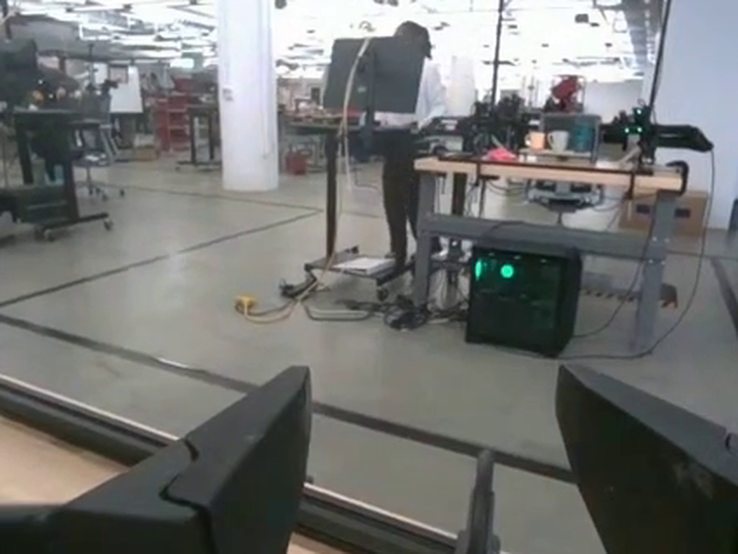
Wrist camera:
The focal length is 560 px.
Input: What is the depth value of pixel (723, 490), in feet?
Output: 0.2
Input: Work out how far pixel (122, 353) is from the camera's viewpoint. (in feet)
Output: 8.2
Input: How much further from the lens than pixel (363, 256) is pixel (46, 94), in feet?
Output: 2.0
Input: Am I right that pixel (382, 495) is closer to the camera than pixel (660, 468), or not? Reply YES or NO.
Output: NO
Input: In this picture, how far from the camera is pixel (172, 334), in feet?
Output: 8.9
